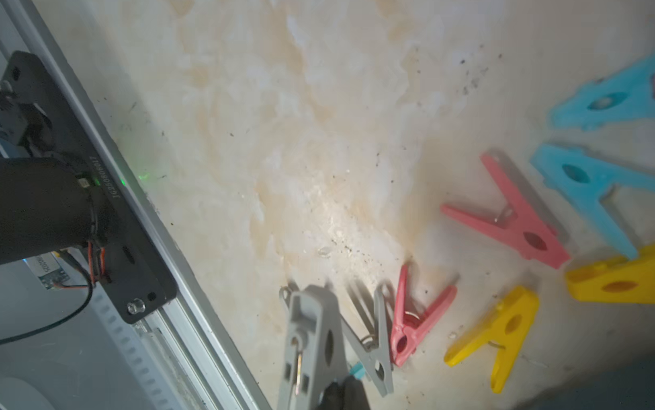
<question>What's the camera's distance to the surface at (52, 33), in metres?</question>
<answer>0.222m</answer>
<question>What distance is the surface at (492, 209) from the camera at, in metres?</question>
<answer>0.126m</answer>
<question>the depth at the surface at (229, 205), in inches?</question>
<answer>7.5in</answer>
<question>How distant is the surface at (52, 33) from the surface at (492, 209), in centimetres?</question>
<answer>31.9cm</answer>
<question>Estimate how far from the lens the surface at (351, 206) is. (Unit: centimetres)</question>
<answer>15.6cm</answer>
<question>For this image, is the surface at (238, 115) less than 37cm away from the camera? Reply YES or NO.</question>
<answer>YES</answer>
